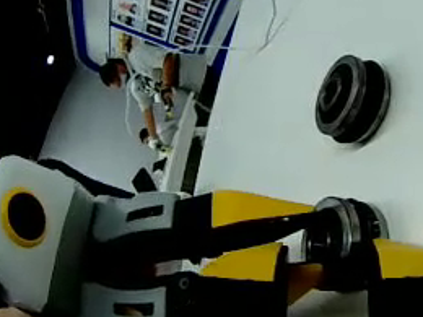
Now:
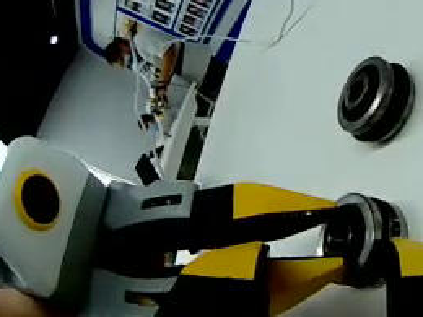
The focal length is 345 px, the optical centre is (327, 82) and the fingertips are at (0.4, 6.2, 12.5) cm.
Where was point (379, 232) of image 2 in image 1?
[357, 234]
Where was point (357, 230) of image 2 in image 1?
[334, 234]
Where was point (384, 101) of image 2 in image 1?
[358, 100]
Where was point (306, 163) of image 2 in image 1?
[291, 167]
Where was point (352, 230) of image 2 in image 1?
[330, 234]
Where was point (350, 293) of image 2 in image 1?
[334, 298]
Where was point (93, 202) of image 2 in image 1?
[80, 216]
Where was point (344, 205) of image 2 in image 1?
[322, 209]
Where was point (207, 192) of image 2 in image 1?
[187, 202]
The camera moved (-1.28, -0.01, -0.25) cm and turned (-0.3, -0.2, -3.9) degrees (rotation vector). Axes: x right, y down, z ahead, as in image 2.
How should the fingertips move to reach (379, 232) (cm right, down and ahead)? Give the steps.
Same point in image 1: (357, 234)
Lens distortion: too large to triangulate
Depth by eye ≈ 12.5 cm
Right of the camera ≈ 2.0 cm
Down from the camera ≈ 5.9 cm
Offset = (right, down, depth) − fingertips = (2.0, 5.9, 12.5) − (0.4, 6.2, 12.5) = (1.6, -0.3, 0.0) cm
Between the fingers? yes
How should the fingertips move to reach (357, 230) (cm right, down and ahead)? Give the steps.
Same point in image 1: (334, 234)
Lens distortion: large, but it mostly cancels out here
Without the rotation = (334, 234) rotated by (0.3, 0.2, 3.9) degrees = (325, 232)
Shift in x = 325 − 357 = -32 px
Pixels from centre = 325 − 327 = -2 px
Depth = (focal length × move right − pixels from centre × move ahead) ÷ shift = (345 × (-1.28) − (-2) × (-0.25)) ÷ (-32) = (-441.6 − 0.5) ÷ (-32) = -442.1 ÷ (-32) = 13.8 cm
Right of the camera ≈ 1.3 cm
Down from the camera ≈ 6.3 cm
Offset = (right, down, depth) − fingertips = (1.3, 6.3, 13.8) − (0.4, 6.2, 12.5) = (0.9, 0.1, 1.3) cm
Between the fingers? maybe
